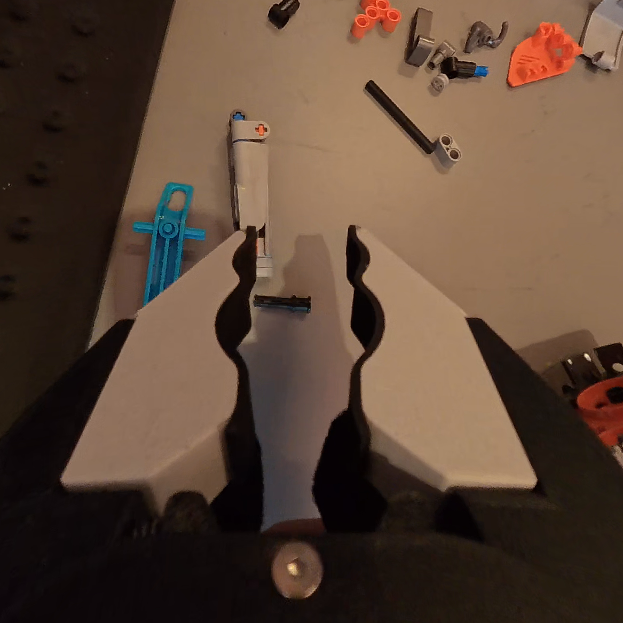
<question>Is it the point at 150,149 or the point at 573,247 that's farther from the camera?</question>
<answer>point at 573,247</answer>
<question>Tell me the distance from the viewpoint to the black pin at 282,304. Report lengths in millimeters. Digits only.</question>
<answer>182</answer>
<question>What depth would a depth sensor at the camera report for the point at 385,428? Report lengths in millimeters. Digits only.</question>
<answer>73</answer>
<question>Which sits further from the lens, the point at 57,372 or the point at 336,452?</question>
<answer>point at 336,452</answer>
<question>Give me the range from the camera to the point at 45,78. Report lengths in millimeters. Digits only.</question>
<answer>156</answer>
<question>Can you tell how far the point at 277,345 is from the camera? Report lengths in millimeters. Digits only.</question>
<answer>186</answer>
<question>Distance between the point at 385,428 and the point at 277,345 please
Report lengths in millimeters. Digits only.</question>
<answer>116</answer>
